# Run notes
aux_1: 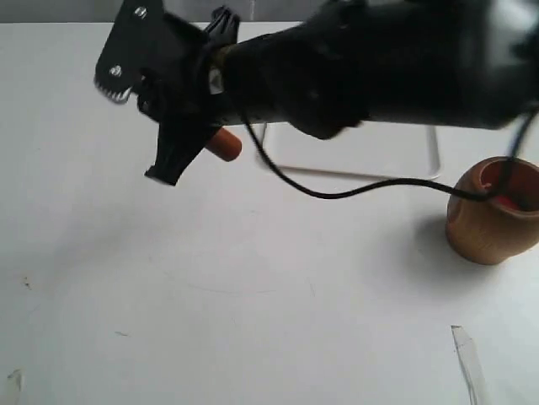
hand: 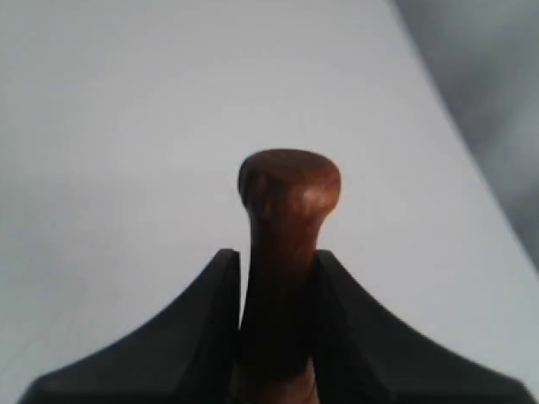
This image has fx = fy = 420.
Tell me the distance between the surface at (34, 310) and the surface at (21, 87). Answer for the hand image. roughly 17.5 cm
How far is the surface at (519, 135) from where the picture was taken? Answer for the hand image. roughly 56.6 cm
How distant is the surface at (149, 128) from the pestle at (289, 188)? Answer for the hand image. roughly 30.0 cm
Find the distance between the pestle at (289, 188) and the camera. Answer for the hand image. roughly 9.5 cm
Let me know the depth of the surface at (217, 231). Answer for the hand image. roughly 35.4 cm
